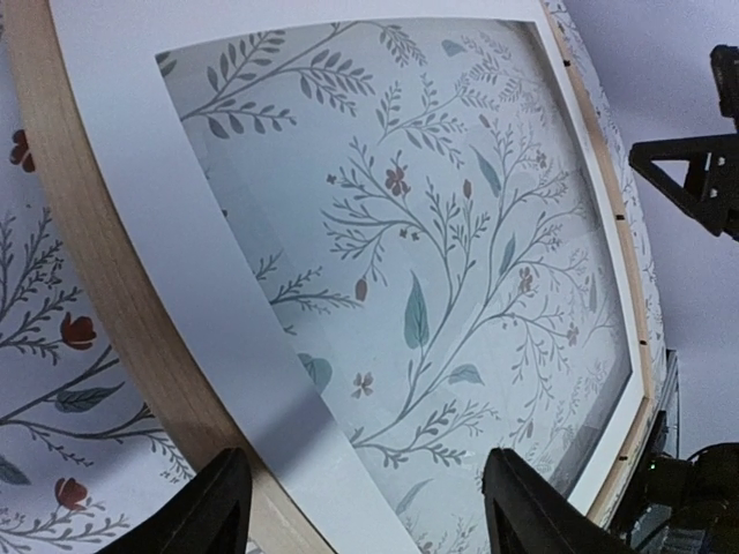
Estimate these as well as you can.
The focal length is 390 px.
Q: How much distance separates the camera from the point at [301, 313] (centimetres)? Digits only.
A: 13.9
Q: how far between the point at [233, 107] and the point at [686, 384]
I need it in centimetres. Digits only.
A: 73.3
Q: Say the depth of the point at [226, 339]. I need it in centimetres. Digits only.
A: 10.6
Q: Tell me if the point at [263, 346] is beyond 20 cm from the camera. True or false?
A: false
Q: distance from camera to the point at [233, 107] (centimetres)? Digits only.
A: 12.8
